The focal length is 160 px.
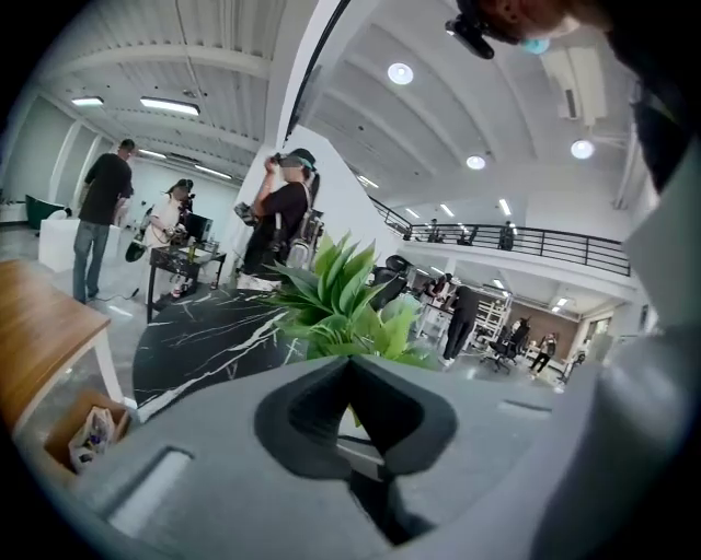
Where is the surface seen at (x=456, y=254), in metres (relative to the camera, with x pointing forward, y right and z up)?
(4.832, 3.436, 0.789)

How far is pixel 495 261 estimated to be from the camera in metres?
3.781

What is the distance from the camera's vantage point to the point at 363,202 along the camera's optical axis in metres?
4.035

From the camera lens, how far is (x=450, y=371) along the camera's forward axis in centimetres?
218.0

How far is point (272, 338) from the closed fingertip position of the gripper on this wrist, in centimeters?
34.2

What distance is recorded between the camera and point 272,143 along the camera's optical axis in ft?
6.644

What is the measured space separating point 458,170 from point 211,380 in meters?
7.868

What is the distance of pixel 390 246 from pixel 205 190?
5.733 m

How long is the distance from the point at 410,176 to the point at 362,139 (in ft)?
8.755

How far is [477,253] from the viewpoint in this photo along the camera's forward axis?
13.856ft

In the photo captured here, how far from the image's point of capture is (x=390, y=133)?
4.572 meters

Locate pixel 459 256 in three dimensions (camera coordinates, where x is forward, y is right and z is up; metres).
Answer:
(4.738, 3.494, 0.708)

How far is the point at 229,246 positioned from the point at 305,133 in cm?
308.1

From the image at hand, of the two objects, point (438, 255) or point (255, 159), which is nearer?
point (255, 159)

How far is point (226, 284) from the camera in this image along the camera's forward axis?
222.3 cm

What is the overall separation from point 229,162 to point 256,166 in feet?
7.563

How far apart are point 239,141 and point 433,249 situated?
20.558ft

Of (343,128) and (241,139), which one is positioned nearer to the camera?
(241,139)

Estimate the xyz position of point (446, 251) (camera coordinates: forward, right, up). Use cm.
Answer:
(517.5, 327.9, 94.4)

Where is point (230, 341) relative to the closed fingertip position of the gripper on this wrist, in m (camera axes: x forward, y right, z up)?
(0.181, -0.260, -0.080)

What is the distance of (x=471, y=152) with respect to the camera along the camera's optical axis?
3.965 meters

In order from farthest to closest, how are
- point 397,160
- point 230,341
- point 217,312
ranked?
point 397,160 → point 217,312 → point 230,341

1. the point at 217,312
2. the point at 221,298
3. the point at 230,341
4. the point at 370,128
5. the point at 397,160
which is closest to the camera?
the point at 230,341

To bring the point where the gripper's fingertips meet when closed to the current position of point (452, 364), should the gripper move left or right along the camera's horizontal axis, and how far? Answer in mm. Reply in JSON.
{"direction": "right", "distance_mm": 1784}

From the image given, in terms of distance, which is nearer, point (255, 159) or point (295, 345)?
point (295, 345)

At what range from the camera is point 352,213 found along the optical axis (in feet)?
12.869

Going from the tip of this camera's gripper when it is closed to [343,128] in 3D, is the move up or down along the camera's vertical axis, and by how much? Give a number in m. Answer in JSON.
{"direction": "up", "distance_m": 5.528}
